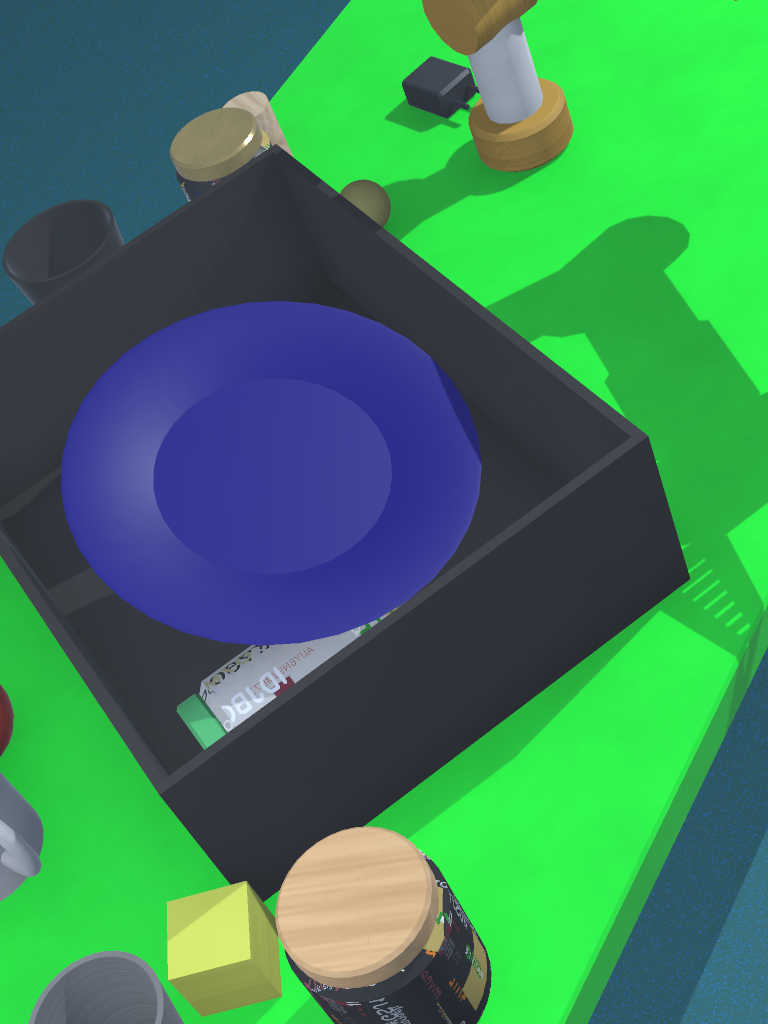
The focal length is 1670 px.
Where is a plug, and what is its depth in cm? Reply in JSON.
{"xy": [440, 87], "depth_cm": 126.6}
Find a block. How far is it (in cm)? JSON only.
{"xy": [223, 949], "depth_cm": 81.6}
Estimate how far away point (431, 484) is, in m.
0.922
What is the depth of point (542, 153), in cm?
119.4
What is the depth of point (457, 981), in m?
0.764
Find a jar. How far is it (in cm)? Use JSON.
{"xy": [381, 933], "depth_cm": 73.3}
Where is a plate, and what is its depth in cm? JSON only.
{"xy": [271, 473], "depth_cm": 93.4}
